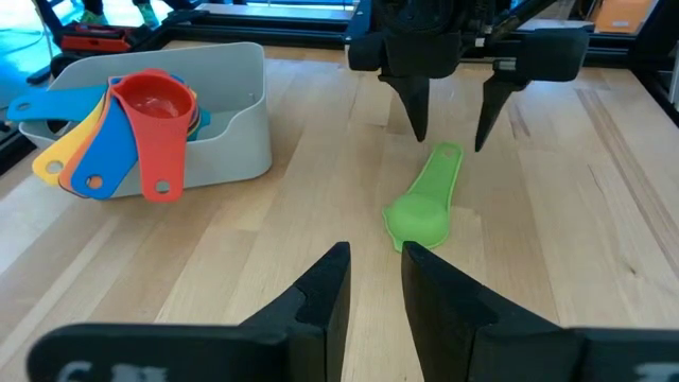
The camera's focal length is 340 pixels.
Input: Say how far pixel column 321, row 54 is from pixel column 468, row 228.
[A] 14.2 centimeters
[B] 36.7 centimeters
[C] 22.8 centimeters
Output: B
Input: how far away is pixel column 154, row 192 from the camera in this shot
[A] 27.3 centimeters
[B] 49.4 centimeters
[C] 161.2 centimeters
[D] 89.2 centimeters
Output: A
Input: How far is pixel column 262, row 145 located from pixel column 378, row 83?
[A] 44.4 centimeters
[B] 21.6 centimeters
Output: B
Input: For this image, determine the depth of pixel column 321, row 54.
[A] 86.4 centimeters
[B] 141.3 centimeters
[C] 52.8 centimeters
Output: C
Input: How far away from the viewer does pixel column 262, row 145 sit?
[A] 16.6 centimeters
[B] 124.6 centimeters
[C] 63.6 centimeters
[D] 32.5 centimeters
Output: D
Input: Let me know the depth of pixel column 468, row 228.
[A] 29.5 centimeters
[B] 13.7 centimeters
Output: A
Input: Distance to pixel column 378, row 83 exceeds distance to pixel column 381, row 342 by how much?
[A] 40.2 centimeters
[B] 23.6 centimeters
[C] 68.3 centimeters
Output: B
